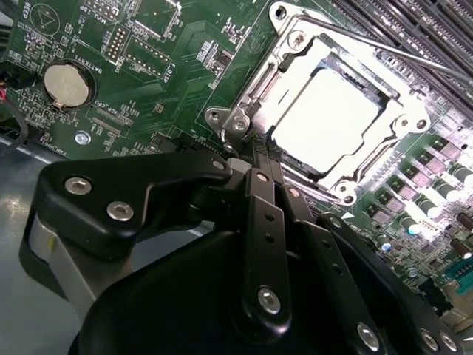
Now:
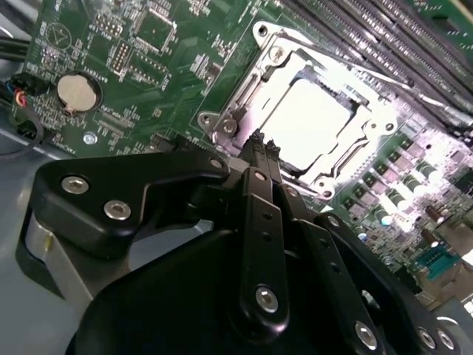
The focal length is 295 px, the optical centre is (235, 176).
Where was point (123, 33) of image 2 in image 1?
[119, 16]
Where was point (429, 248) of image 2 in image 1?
[459, 259]
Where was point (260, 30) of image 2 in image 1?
[277, 12]
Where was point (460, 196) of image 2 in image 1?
out of view
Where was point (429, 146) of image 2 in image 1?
[464, 147]
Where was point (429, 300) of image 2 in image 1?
[460, 318]
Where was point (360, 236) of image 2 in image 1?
[384, 246]
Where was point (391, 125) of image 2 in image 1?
[423, 122]
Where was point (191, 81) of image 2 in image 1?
[198, 72]
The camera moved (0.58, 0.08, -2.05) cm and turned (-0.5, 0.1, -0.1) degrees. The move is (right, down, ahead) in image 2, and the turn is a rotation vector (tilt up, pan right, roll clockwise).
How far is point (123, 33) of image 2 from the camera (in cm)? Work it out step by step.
Match in image 1: (119, 16)
Lens distortion: small
With the camera's turn undone = (119, 16) rotated by (0.5, -0.1, 0.1) degrees = (118, 12)
Disparity in y = 12 - 33 = -21 px
Pixels from centre = 12 - 176 = -164 px
Depth = (focal length * move down - pixels from centre * move ahead) / disparity = (295 * 0.08 - (-164) * (-2.05)) / (-21) = (23.6 - 336.2) / (-21) = -312.6 / (-21) = 14.9 cm
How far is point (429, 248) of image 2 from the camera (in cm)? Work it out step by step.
Match in image 1: (459, 259)
Lens distortion: small
With the camera's turn undone = (459, 259) rotated by (0.5, -0.1, 0.1) degrees = (458, 257)
Disparity in x = 458 - 429 = 29 px
Pixels from centre = 458 - 235 = 223 px
Depth = (focal length * move right - pixels from centre * move ahead) / disparity = (295 * 0.58 - 223 * (-2.05)) / 29 = (171.1 - (-457.15)) / 29 = 628.25 / 29 = 21.7 cm
